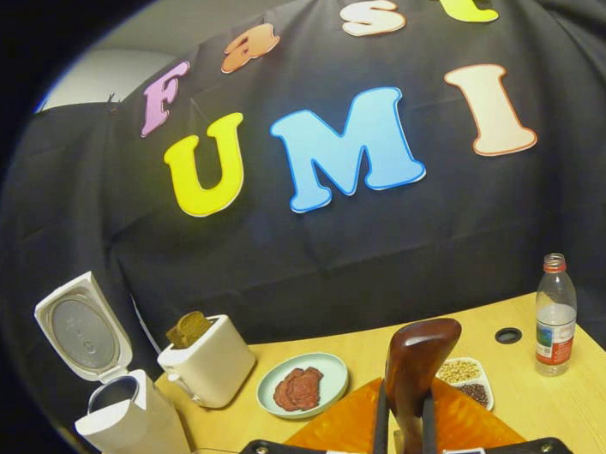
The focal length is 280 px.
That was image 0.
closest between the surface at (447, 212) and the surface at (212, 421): The surface at (212, 421)
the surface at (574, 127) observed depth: 0.377 m
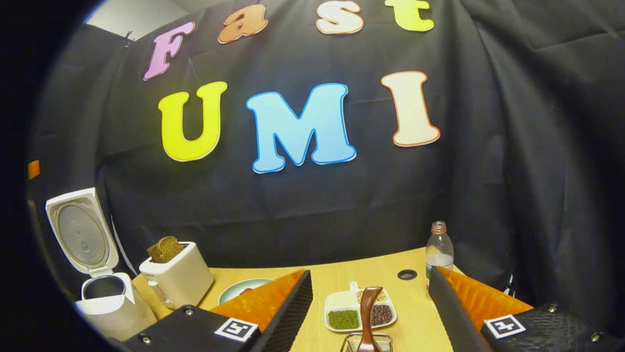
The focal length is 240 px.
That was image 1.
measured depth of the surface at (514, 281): 0.515 m
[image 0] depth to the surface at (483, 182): 0.557 m
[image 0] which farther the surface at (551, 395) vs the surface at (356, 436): The surface at (551, 395)
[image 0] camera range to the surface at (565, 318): 0.210 m
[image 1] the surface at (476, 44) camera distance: 0.559 m
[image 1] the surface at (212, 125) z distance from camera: 0.829 m
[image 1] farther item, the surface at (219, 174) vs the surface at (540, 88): The surface at (219, 174)
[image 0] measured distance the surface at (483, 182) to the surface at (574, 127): 0.315 m
